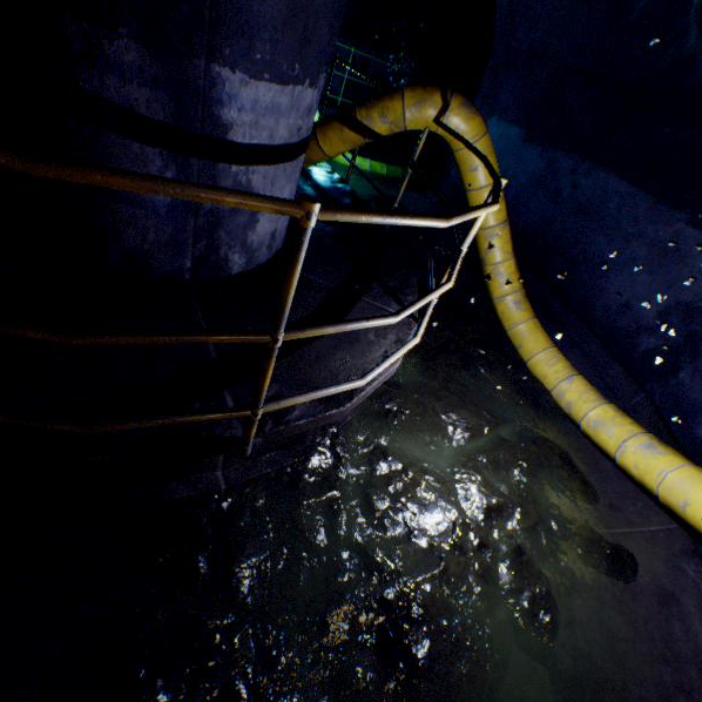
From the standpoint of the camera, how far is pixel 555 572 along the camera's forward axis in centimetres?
290

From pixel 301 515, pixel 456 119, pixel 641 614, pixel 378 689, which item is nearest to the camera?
pixel 378 689

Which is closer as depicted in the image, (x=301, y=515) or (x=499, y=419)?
(x=301, y=515)

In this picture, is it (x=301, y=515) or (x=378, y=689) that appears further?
(x=301, y=515)

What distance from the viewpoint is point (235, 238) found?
268 centimetres

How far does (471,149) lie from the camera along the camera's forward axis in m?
3.27

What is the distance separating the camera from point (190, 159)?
2161mm

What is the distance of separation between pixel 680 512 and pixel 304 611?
119 inches

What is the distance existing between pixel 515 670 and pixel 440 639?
0.73m

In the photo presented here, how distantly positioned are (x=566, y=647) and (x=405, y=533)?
51.7 inches

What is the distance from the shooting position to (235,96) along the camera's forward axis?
80.9 inches

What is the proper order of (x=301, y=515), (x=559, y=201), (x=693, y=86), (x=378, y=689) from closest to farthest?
(x=378, y=689), (x=301, y=515), (x=693, y=86), (x=559, y=201)

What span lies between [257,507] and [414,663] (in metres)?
1.28

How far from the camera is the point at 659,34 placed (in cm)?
459

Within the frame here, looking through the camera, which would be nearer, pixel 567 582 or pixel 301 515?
pixel 301 515

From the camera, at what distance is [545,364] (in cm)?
444

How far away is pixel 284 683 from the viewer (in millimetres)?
1883

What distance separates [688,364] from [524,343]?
1636 mm

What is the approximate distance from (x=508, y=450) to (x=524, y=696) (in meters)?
1.75

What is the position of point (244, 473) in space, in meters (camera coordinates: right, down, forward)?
(-0.71, 0.82, 2.49)

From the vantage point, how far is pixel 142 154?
2.07 m

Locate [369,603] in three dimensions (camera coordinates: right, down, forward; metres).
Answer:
(0.11, 1.53, 2.23)

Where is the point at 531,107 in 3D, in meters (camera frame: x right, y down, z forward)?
(2.99, -4.04, 6.32)
